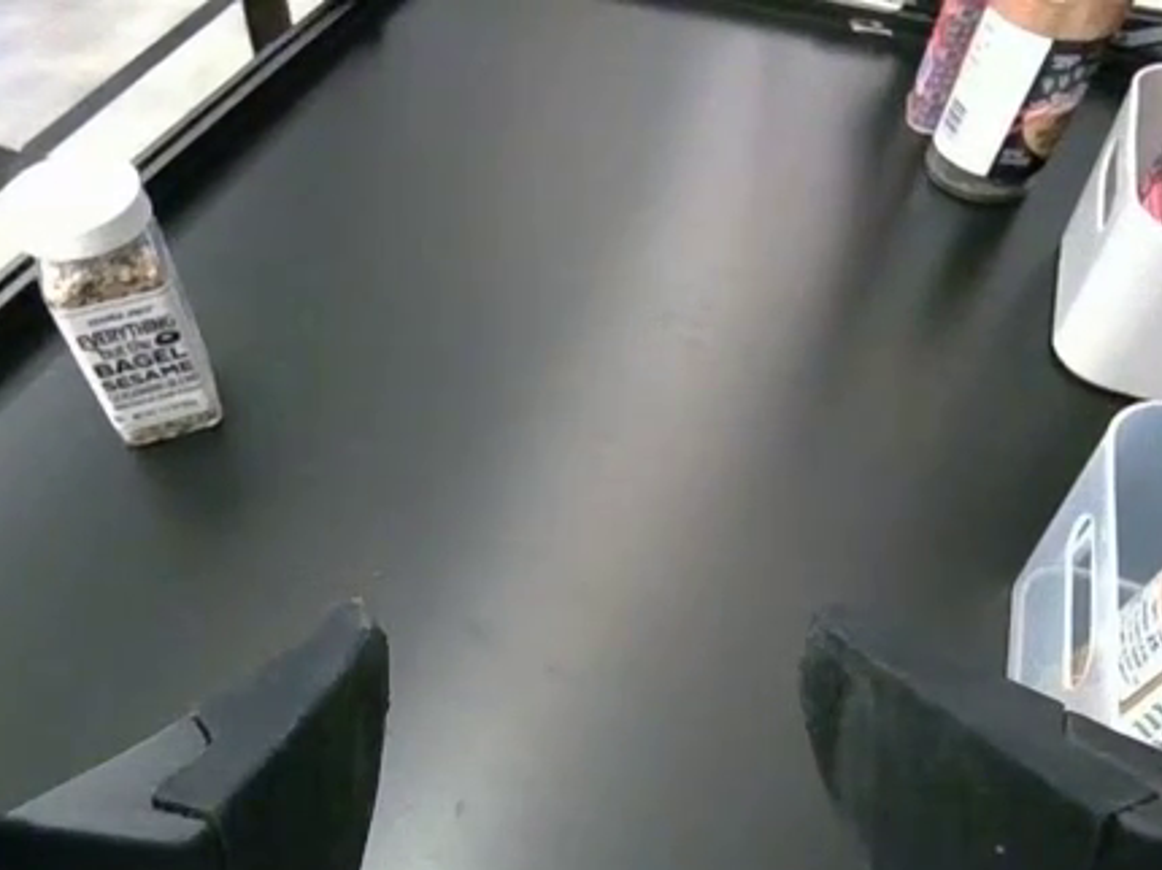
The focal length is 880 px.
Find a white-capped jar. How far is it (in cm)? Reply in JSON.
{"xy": [79, 201], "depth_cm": 29.4}
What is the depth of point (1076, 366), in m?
0.385
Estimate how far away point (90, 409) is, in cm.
38.0
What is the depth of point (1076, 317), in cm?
38.0
